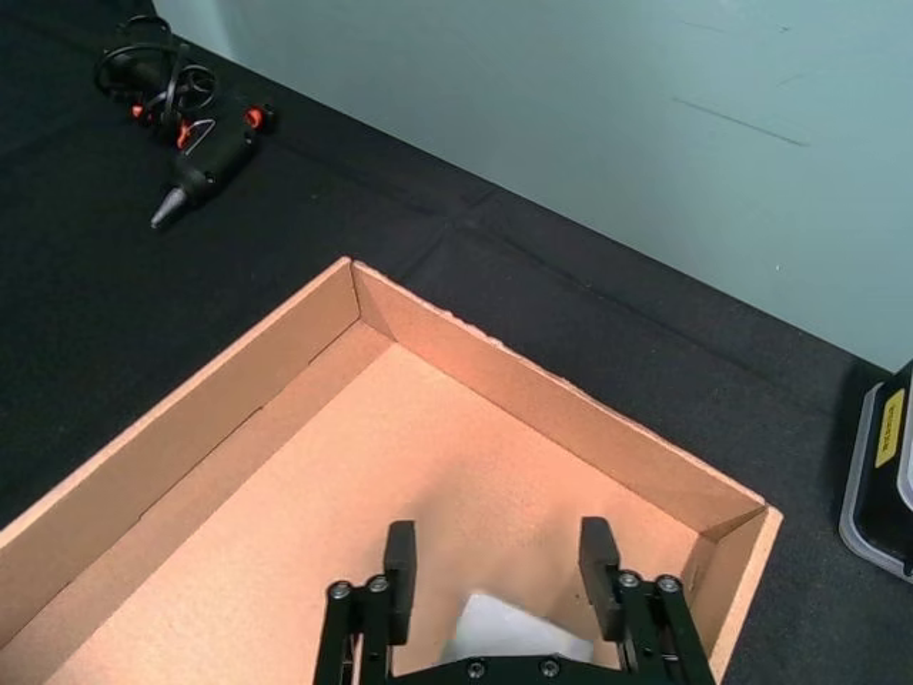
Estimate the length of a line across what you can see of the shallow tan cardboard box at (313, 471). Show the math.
Physical size ≈ 22.2 cm
Edge pixels: (73, 473), (710, 468)
Size in pixels = √((710 − 73)² + (473 − 468)²) = 637 px
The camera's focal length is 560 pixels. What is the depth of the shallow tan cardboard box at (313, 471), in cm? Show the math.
Distance = focal length × physical size ÷ size in pixels = 560 × 22.2 ÷ 637 = 19.5 cm
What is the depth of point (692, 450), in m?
0.249
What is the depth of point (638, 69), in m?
0.524
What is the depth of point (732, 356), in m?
0.280
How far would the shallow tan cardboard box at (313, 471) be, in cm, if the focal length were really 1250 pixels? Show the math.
Distance = focal length × physical size ÷ size in pixels = 1250 × 22.2 ÷ 637 = 43.6 cm
